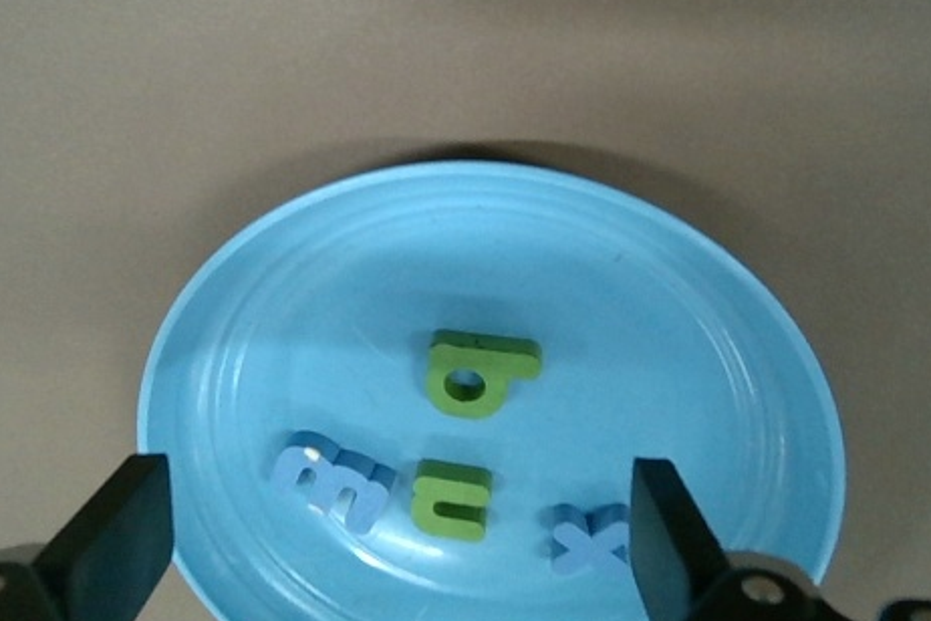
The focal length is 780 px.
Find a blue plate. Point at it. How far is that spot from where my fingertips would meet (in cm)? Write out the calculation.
Where the fingertips would meet: at (400, 501), depth ≈ 16.4 cm
Blue plate: at (303, 329), depth ≈ 23.5 cm
Forward = object depth - fingertip depth = 23.5 - 16.4 = 7.1 cm
Right of the fingertips ≈ -3.4 cm
Down from the fingertips ≈ -2.5 cm
Total distance = √(forward² + right² + down²) = √(7.1² + (-3.4)² + (-2.5)²) = 8.3 cm
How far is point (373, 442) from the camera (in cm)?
24.7
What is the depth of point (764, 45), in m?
0.199
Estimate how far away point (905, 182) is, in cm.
20.6
